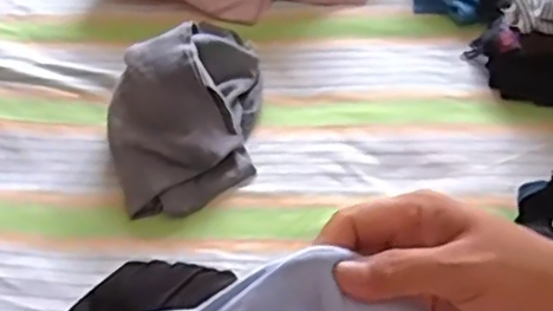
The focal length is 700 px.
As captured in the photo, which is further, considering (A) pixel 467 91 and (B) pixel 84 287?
(A) pixel 467 91

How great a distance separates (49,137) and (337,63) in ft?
1.597

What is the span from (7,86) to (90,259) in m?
0.385

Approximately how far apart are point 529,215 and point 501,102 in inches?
10.59

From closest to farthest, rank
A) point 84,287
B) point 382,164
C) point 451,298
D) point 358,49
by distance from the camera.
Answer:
point 451,298 → point 84,287 → point 382,164 → point 358,49

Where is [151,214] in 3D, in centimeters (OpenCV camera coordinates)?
(-17.5, 8.2, 98.7)

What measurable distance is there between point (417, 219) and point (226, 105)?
0.701m

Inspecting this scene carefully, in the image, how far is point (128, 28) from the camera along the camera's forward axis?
122.4 centimetres

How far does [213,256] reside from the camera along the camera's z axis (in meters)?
0.942

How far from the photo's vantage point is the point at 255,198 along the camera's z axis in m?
0.999

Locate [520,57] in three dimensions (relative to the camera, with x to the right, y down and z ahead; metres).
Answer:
(0.374, -0.152, 1.081)

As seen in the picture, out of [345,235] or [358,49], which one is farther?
[358,49]

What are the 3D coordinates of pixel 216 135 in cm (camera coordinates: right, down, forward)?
(-8.8, -3.0, 102.4)

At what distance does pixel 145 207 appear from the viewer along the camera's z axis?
3.220 ft

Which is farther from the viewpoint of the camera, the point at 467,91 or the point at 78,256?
the point at 467,91

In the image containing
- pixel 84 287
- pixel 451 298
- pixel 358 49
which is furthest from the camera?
pixel 358 49

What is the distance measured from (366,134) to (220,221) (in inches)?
10.30

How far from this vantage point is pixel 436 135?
1.050m

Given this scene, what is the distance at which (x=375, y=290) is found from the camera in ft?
1.100

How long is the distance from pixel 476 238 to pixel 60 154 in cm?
85.5

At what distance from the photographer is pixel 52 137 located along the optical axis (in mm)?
1095

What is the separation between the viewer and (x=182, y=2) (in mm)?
1223

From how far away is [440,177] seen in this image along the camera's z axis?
1.004m
